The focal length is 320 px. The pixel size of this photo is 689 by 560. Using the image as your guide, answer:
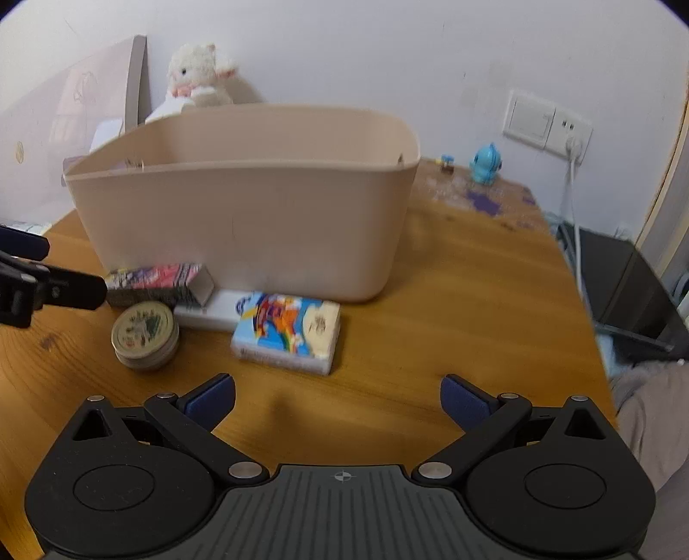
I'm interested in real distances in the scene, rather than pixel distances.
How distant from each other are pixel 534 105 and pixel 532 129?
4.6cm

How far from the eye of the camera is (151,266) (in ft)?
0.727

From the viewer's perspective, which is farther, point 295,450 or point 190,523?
point 295,450

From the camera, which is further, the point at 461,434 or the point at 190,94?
the point at 190,94

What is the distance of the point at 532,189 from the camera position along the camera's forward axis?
1.682 ft

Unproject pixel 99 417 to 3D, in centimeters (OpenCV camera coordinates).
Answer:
(-7.2, 3.3, 6.9)

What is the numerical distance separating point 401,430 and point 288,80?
0.601 meters

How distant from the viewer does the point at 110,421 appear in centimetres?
6.4

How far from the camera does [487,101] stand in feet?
1.424

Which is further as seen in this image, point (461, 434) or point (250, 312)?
point (250, 312)

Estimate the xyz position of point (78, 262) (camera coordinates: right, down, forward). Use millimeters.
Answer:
(-306, -46, 272)

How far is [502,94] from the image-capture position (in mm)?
416

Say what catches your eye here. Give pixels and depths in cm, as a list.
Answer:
- white plush toy (198, 73): 41.7 cm
- round gold tin (144, 334): 19.1 cm
- long purple-pink box (155, 282): 20.6 cm
- colourful tissue pack (289, 332): 20.2 cm
- blue figurine (487, 164): 45.3 cm
- beige plastic bin (241, 224): 18.8 cm

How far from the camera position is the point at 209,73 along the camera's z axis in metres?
0.424

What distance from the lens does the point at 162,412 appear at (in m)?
0.076

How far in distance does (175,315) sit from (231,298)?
0.150 feet

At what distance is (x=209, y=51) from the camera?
1.322ft

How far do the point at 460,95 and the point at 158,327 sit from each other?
1.815 feet
